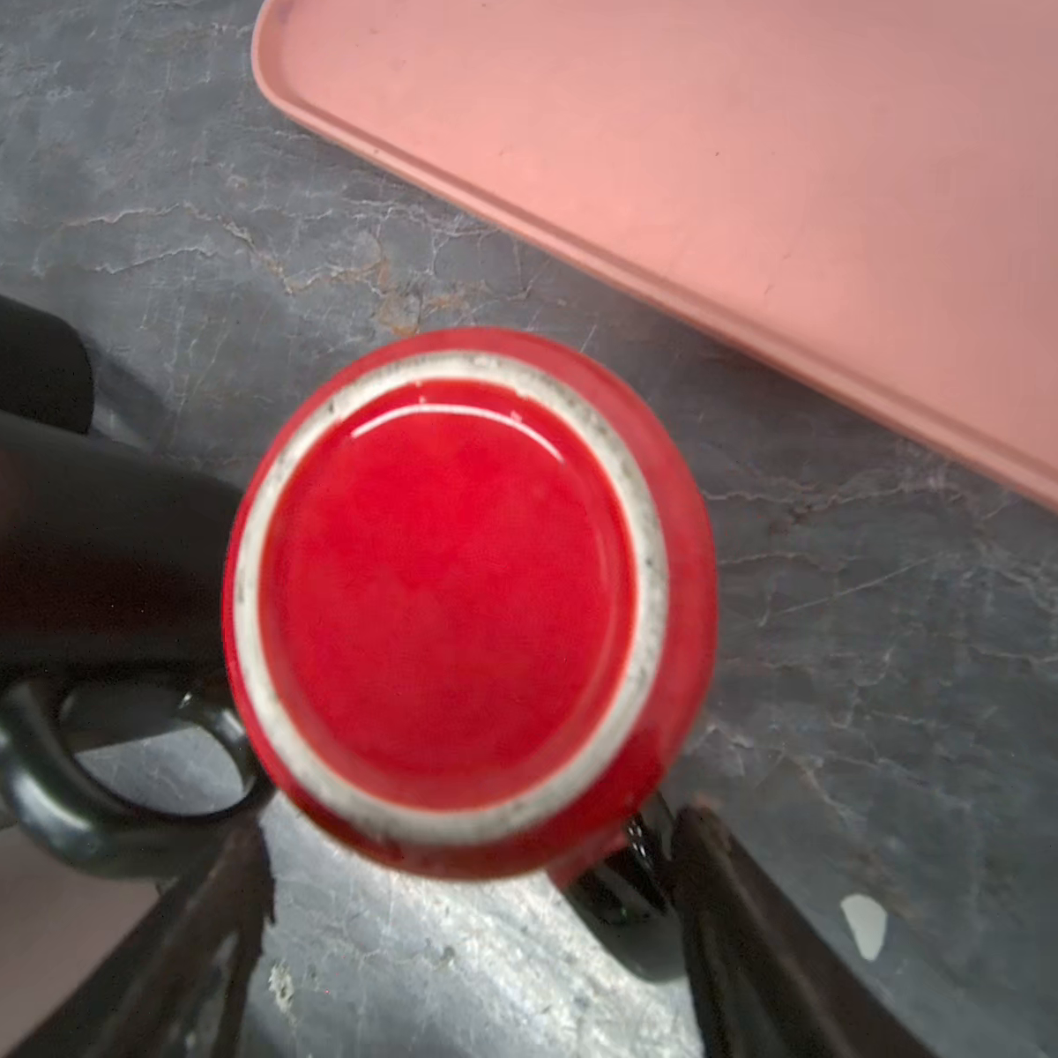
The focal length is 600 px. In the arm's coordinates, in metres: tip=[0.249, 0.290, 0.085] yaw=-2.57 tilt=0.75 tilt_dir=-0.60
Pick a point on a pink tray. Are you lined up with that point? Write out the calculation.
Pink tray: at (964, 204)
Where the gripper would land if lowered vertically: (552, 764)
Gap right in the picture ≈ 0.110 m
Gap up in the picture ≈ 0.131 m
Picture right, in the arm's axes = (cos(yaw), sin(yaw)) = (cos(-2.57), sin(-2.57)) = (-0.841, -0.541)
Picture up, in the arm's axes = (-sin(yaw), cos(yaw)) = (0.541, -0.841)
Move = gap right × picture right + gap up × picture up = 0.110 × (-0.841, -0.541) + 0.131 × (0.541, -0.841) = (-0.022, -0.170) m
Target = tip + move = (0.249, 0.290) + (-0.022, -0.170) = (0.227, 0.120) m
Distance to move = √((-0.022)² + (-0.170)²) = 0.171 m
Lined up (within 0.02 m)? 0.171 ≥ 0.02, so no
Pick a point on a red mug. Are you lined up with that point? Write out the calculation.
Red mug: at (481, 526)
Where the gripper would land if lowered vertically: (552, 764)
Gap right in the picture ≈ 0.010 m (as if seen from straight overhead; perspective puts the point's pixel left of the landing spot)
Gap up in the picture ≈ 0.045 m
Picture right, in the arm's axes = (cos(yaw), sin(yaw)) = (cos(-2.57), sin(-2.57)) = (-0.841, -0.541)
Picture up, in the arm's axes = (-sin(yaw), cos(yaw)) = (0.541, -0.841)
Move = gap right × picture right + gap up × picture up = 0.010 × (-0.841, -0.541) + 0.045 × (0.541, -0.841) = (0.016, -0.043) m
Target = tip + move = (0.249, 0.290) + (0.016, -0.043) = (0.265, 0.247) m
Distance to move = √(0.016² + (-0.043)²) = 0.046 m
Lined up (within 0.02 m)? 0.046 ≥ 0.02, so no
